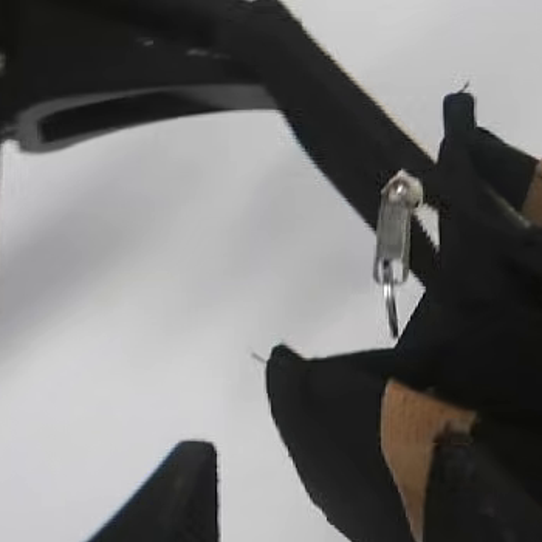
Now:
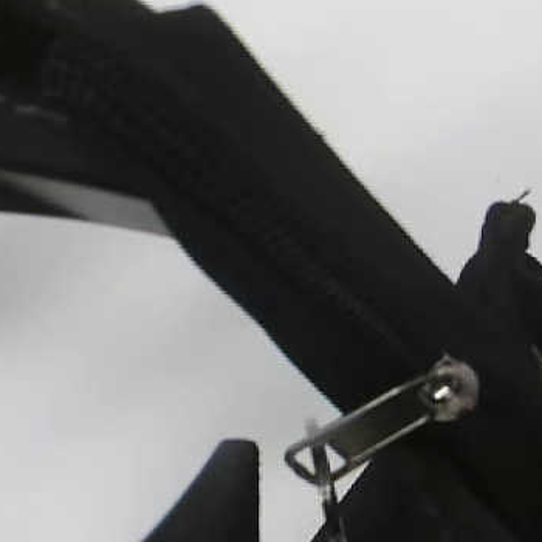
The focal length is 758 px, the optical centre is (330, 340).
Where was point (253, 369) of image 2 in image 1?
[315, 271]
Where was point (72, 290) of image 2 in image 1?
[165, 236]
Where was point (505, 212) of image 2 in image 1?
[454, 100]
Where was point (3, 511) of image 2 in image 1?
[150, 407]
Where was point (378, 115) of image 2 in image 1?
[383, 46]
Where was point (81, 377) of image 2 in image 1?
[186, 300]
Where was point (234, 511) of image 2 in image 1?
on the gripper
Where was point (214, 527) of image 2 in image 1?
on the gripper
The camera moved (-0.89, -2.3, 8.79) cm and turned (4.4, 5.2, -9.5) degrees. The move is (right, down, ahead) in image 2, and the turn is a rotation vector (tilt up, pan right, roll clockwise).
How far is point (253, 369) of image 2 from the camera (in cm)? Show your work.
Match in image 1: (315, 271)
Lens distortion: small
With the camera's turn undone = (315, 271) rotated by (-4.4, -5.2, 9.5) degrees = (253, 322)
Parallax in y = 322 - 369 = -47 px
Pixels from centre = 322 - 340 = -18 px
Depth = (focal length × move down - pixels from centre × move ahead) / parallax = (758 × (-2.3) - (-18) × 8.79) / (-47) = (-1743.4 - (-158.22)) / (-47) = -1585.18 / (-47) = 33.7 cm
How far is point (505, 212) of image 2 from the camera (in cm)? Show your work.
Match in image 1: (454, 100)
Lens distortion: small
With the camera's turn undone = (454, 100) rotated by (-4.4, -5.2, 9.5) degrees = (415, 182)
Parallax in x = 415 - 505 = -90 px
Pixels from centre = 415 - 330 = 85 px
Depth = (focal length × move right - pixels from centre × move ahead) / parallax = (758 × (-0.89) - 85 × 8.79) / (-90) = (-674.62 - 747.15) / (-90) = -1421.77 / (-90) = 15.8 cm
